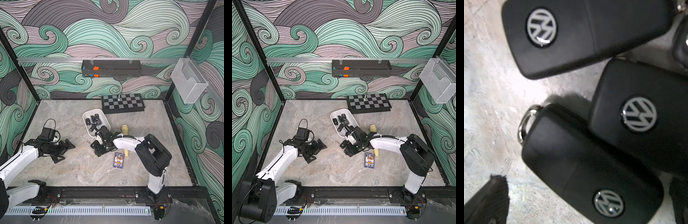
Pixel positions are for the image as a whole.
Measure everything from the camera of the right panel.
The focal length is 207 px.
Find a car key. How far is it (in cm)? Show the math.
Pixel: (593, 173)
Opposite edges: (530, 127), (651, 218)
Apparent span = √((651 − 530)² + (218 − 127)²) = 151 px
True span ≈ 6.1 cm
Distance = focal length × true span ÷ apparent span = 207 × 6.1 ÷ 151 = 8.4 cm
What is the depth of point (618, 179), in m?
0.084
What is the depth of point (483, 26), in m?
0.107
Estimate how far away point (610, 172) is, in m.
0.084
